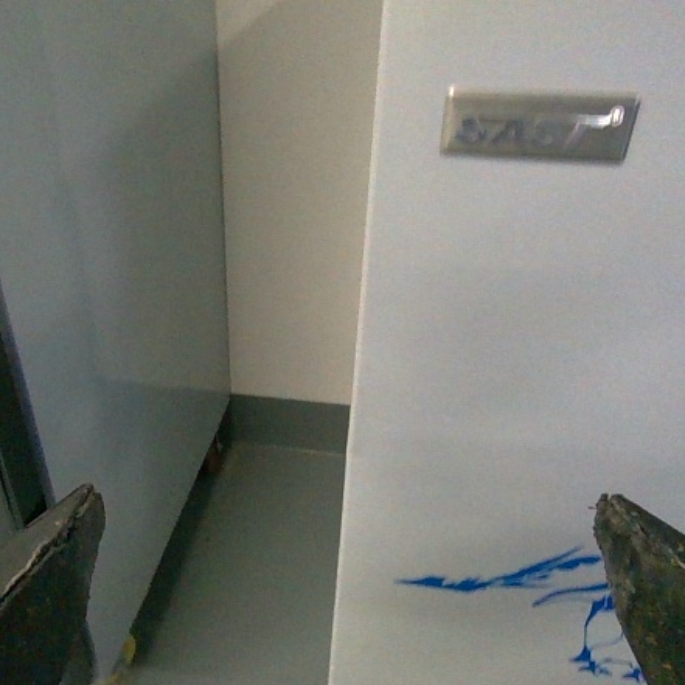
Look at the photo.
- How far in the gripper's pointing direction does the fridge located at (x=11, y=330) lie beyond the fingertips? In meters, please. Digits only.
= 0.285
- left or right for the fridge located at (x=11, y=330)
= left
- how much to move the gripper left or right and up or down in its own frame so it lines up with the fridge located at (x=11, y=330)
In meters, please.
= left: 0.190, down: 0.101
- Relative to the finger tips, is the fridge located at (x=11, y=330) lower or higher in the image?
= higher
